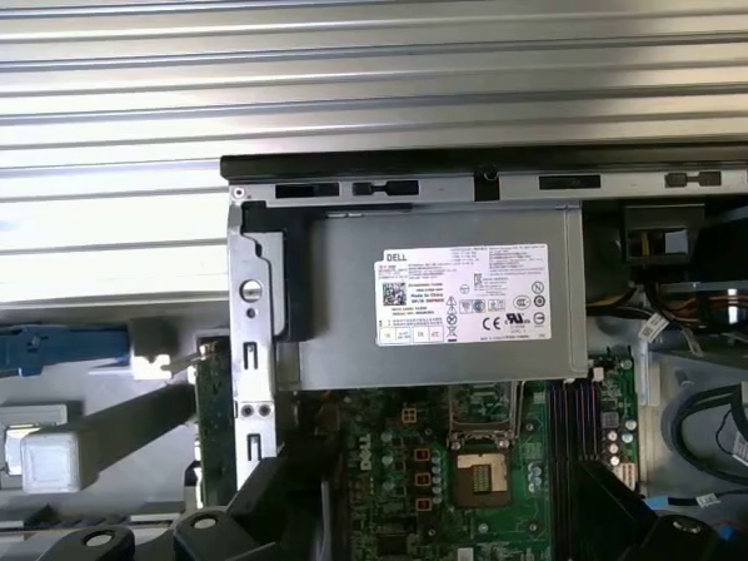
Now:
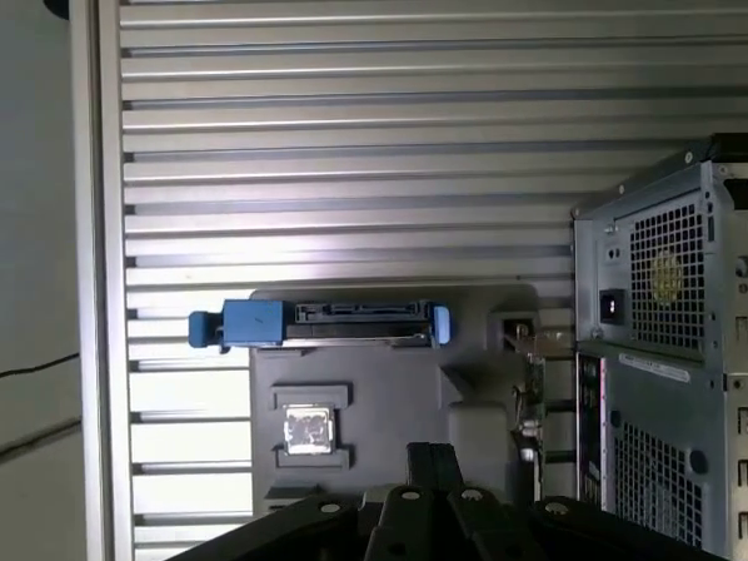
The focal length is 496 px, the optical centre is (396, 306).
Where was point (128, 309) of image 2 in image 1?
out of view
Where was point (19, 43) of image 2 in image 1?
out of view
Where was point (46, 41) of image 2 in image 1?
out of view
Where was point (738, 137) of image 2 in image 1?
[248, 159]
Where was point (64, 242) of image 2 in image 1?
out of view
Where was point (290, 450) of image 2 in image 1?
[11, 471]
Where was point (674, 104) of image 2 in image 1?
[403, 115]
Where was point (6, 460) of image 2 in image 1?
out of view
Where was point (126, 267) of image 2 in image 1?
out of view
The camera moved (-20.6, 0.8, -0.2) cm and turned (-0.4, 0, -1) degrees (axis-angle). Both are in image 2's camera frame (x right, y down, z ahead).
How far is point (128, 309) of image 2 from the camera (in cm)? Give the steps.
Match in image 1: out of view, so can't triangulate
Estimated depth: about 37.5 cm
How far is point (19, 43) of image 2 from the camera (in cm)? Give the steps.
Match in image 1: out of view, so can't triangulate
Estimated depth: about 115.9 cm
